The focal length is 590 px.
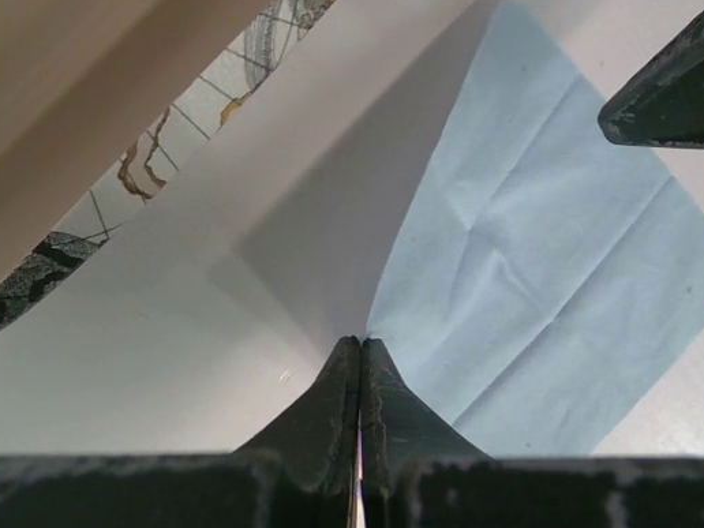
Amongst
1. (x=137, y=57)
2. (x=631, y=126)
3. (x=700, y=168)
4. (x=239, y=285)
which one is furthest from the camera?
(x=700, y=168)

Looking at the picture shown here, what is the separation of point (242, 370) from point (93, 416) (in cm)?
4.8

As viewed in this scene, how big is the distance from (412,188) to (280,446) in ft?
0.418

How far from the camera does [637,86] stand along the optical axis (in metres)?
0.135

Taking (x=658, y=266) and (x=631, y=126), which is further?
(x=658, y=266)

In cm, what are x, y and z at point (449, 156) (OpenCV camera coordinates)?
(3.2, -3.5, 19.5)

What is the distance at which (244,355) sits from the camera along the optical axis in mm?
190

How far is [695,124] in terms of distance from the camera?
0.135m

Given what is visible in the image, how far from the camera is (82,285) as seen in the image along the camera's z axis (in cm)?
18.0

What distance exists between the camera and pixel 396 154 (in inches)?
7.54

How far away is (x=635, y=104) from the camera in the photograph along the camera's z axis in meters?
0.137

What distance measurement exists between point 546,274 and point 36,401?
17.1 cm

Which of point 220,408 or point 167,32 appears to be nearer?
point 167,32

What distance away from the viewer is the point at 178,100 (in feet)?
0.421

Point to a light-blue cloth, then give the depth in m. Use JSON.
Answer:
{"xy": [550, 265], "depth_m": 0.204}

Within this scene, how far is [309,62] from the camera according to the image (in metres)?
0.185

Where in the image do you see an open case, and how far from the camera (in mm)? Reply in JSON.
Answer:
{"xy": [47, 103], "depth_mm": 167}

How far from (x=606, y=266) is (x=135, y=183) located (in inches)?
6.26

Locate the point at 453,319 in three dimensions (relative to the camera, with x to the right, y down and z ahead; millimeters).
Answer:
(35, 19, 200)
